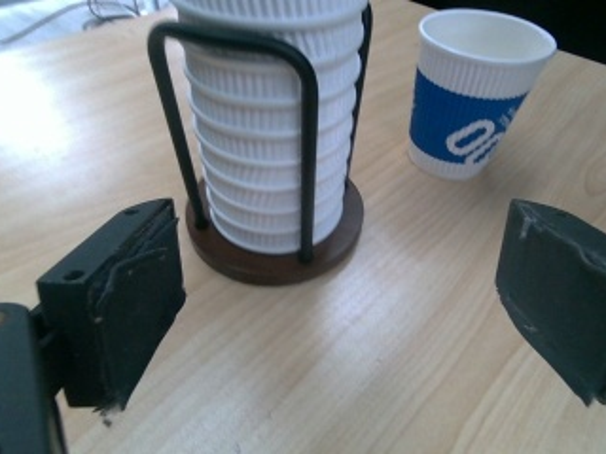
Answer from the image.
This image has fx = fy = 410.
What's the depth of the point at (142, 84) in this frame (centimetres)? Roughly 37.3 centimetres.
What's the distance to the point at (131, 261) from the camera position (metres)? Roughly 0.081 metres from the viewpoint.
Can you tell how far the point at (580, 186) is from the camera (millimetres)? 289 millimetres from the camera.
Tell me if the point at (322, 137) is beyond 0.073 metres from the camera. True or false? True.
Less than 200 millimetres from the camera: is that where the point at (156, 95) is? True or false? False.
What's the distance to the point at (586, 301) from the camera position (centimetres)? 6.0 centimetres.
